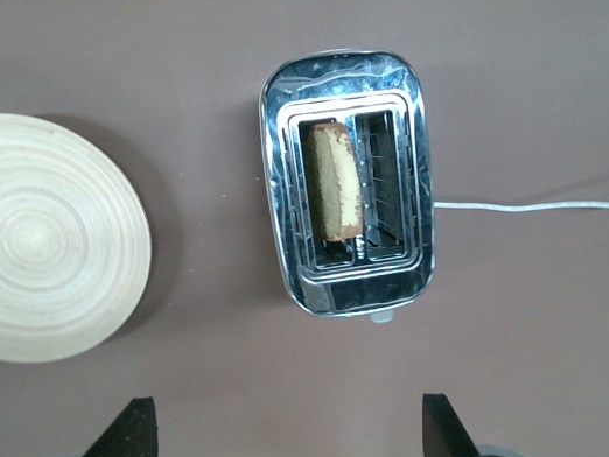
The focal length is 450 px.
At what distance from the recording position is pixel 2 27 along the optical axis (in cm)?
54.6

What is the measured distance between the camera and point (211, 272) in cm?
61.1

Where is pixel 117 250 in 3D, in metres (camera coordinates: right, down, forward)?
(-0.230, 0.027, 0.561)

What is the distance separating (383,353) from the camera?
64.6 cm

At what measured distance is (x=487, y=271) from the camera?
63.6cm

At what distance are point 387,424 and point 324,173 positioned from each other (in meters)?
0.44

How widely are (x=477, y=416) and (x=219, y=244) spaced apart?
469 millimetres

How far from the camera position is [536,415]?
2.237ft

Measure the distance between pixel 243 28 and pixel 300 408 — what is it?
522 millimetres

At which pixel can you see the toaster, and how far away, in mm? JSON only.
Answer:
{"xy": [347, 290], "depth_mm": 436}

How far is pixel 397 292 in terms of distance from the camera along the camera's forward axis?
0.44m

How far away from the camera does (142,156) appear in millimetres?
580

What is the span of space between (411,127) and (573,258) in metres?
0.40

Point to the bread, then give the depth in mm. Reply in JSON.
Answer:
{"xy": [335, 185], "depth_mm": 397}

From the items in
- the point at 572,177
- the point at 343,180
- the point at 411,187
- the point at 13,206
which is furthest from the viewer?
the point at 572,177

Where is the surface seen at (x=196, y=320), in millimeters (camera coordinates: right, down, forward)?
(-148, 126, 620)

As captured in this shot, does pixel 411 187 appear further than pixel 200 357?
No

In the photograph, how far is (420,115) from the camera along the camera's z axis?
16.38 inches

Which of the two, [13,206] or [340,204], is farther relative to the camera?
[13,206]
